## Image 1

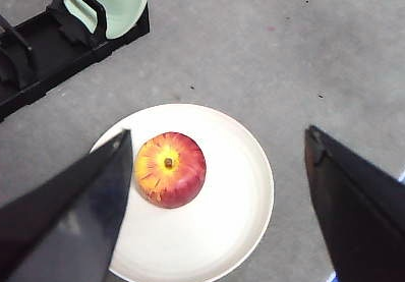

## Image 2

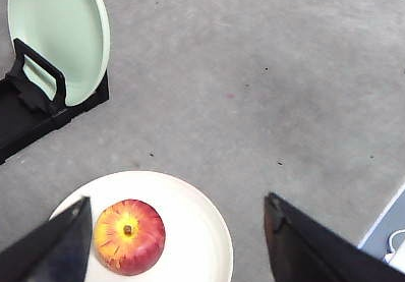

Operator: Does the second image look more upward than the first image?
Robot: yes
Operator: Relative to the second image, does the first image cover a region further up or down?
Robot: down
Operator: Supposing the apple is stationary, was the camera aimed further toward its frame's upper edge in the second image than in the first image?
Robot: yes
